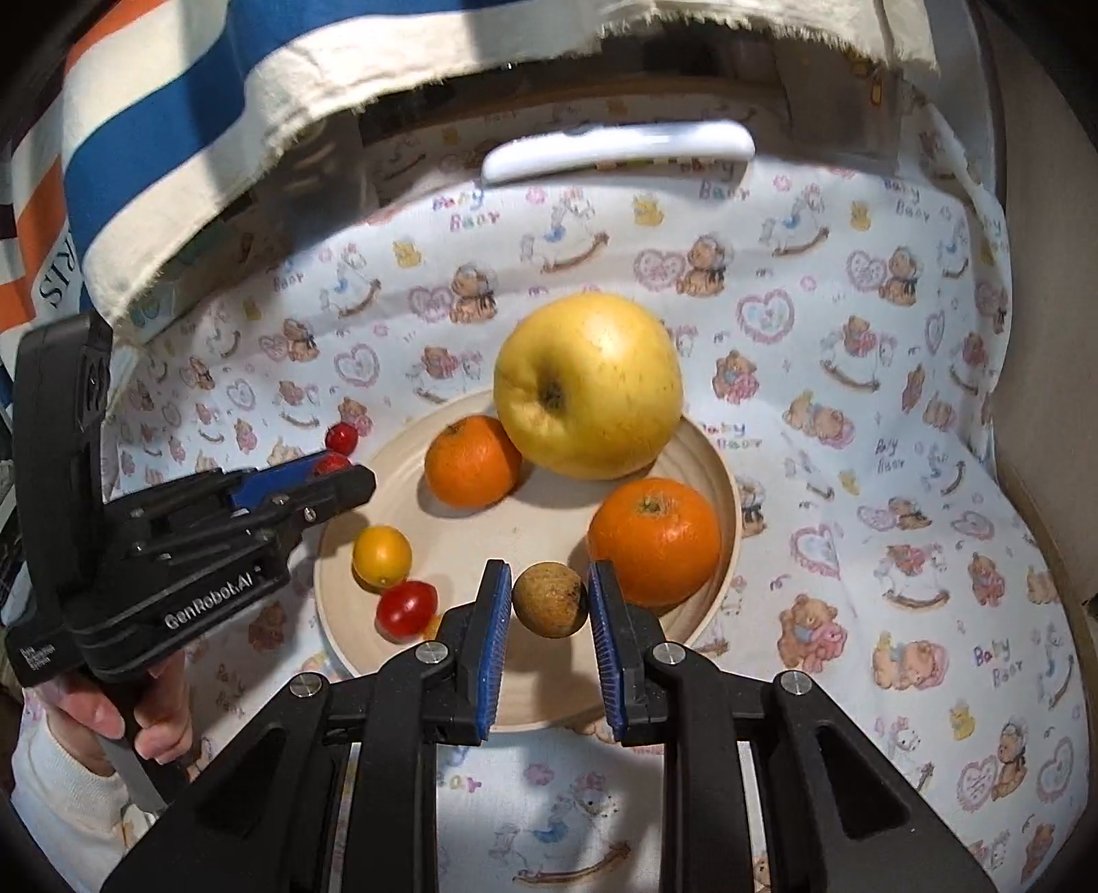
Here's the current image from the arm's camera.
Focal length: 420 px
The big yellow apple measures 8.1 centimeters across.
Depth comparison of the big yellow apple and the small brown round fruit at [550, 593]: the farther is the big yellow apple.
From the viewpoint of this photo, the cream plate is 14.3 centimeters away.
